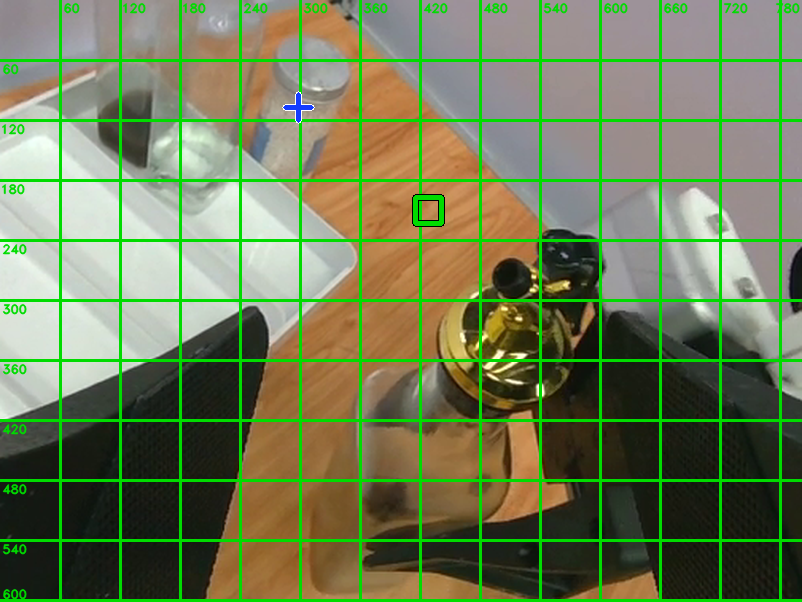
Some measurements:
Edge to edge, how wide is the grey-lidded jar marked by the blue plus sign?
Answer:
53 mm.
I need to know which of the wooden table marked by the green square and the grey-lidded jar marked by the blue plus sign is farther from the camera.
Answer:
The wooden table.
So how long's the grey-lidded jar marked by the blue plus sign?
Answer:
121 mm.
